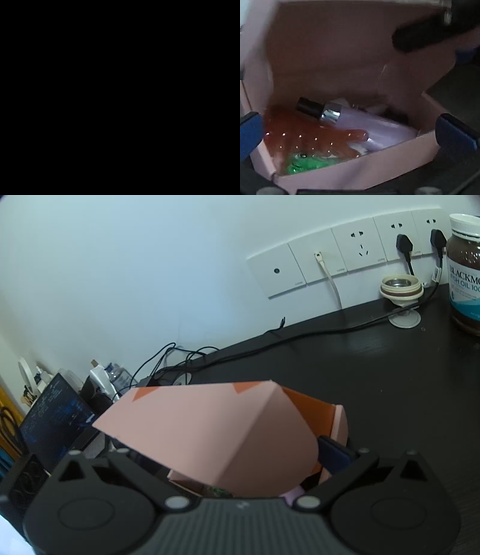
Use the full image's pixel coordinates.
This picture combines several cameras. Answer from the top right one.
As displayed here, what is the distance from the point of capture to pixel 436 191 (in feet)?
0.217

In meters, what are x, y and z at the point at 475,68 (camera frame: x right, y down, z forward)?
(0.237, -0.053, 0.516)

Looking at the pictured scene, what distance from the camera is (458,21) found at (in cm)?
13.8

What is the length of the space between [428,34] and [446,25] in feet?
0.042

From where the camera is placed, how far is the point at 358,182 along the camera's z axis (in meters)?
0.209

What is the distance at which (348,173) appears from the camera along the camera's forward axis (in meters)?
0.196

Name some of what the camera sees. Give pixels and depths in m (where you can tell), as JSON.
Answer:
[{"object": "pink cardboard box", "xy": [384, 162], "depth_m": 0.217}, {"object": "small bottle", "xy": [320, 108]}]

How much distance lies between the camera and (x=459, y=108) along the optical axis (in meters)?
0.373

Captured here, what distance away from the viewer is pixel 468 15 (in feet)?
0.432

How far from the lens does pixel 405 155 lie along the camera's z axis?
9.10 inches

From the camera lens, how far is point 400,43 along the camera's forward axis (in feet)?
0.542

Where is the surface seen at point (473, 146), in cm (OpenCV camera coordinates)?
(4.6, 2.1, 10.3)
